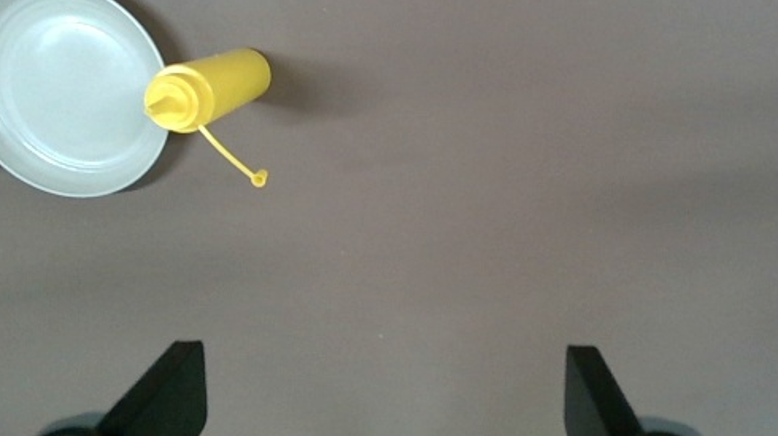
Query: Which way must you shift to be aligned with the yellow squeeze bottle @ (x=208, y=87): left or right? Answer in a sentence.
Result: To grasp the yellow squeeze bottle @ (x=208, y=87), the jaws have to slide left.
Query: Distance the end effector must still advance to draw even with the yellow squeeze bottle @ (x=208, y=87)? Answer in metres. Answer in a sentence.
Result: The along-axis distance from the fingertips to the yellow squeeze bottle @ (x=208, y=87) works out to 0.293 metres.
